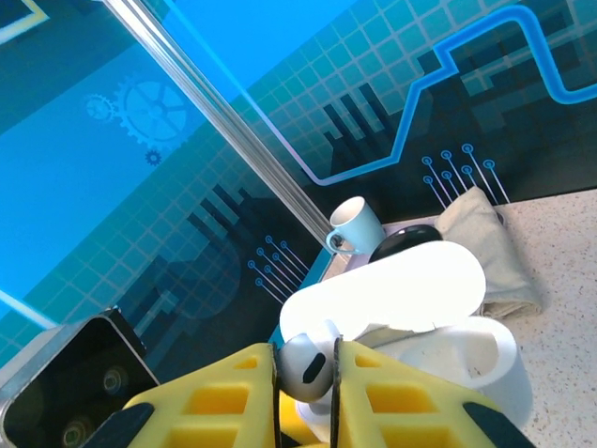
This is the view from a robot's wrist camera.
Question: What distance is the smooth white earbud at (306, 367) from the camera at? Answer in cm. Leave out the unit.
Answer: 8.2

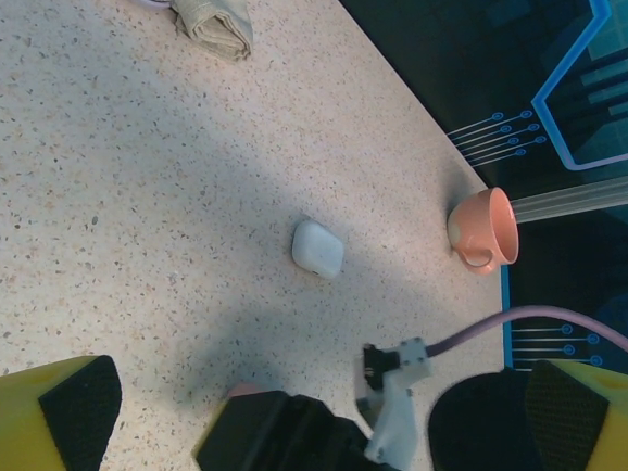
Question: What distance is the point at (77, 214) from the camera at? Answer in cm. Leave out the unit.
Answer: 25.5

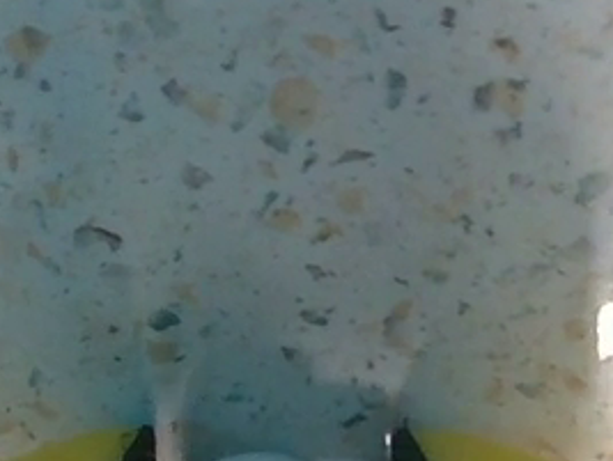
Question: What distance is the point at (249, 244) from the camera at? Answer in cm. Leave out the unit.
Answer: 8.6

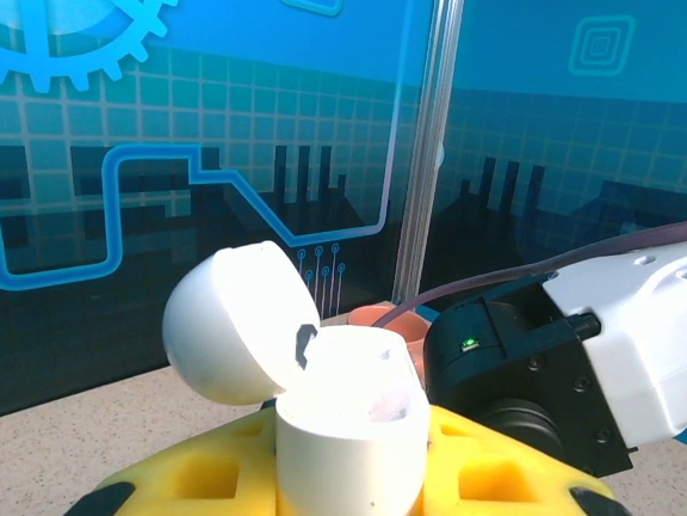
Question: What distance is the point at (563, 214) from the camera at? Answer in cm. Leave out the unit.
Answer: 71.4

